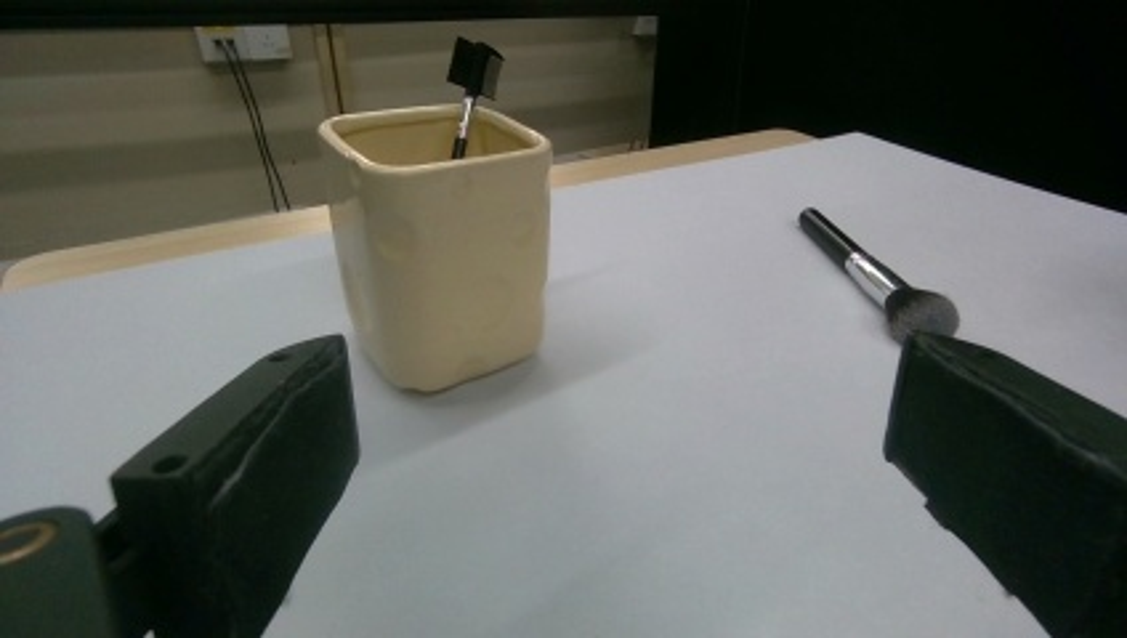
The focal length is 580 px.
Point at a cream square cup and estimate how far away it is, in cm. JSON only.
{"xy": [439, 245], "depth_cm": 22.2}
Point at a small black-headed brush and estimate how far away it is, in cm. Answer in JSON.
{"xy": [471, 83], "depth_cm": 27.5}
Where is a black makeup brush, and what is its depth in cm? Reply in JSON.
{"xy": [873, 275], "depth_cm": 35.6}
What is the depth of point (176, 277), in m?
0.340
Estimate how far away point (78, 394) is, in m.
0.257
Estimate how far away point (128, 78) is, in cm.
111.9
